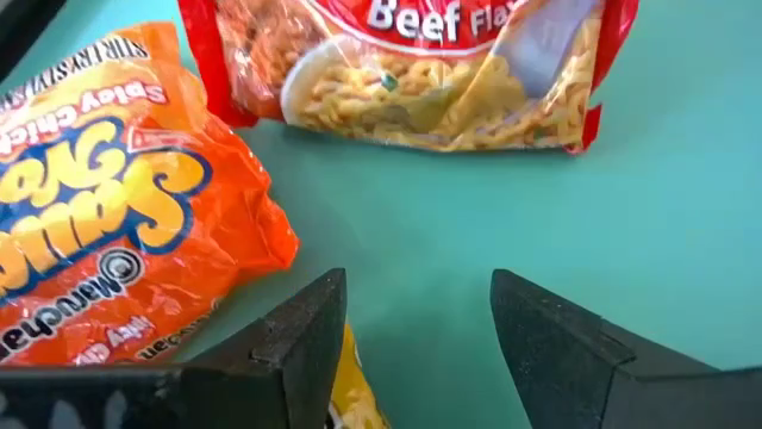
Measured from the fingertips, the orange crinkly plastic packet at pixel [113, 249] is 3.3 inches away.
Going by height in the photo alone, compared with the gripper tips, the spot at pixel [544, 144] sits higher.
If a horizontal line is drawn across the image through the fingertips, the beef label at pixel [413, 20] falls above it.
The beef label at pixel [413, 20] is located 2.8 inches from the end effector's fingertips.
